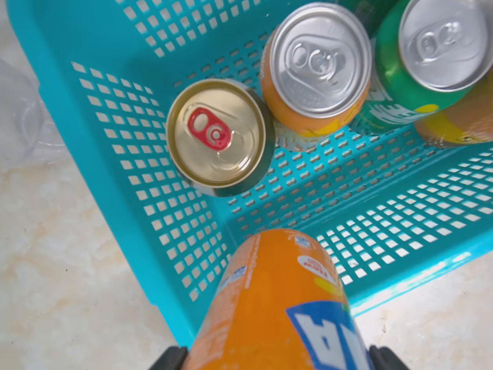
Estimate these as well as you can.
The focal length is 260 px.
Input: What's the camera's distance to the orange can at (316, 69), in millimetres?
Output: It's roughly 134 millimetres from the lens.
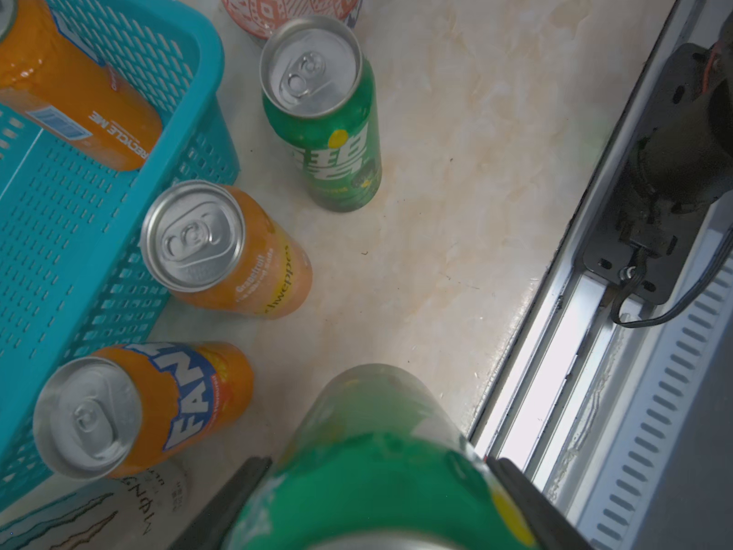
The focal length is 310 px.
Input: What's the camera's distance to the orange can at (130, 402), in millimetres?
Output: It's roughly 144 millimetres from the lens.
